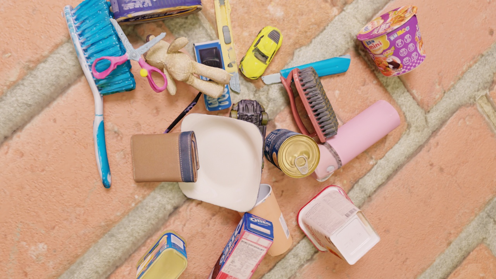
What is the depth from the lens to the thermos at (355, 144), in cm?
70.4
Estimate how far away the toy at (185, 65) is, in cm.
60.0
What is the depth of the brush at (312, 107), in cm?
67.0
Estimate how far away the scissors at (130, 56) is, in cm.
56.3
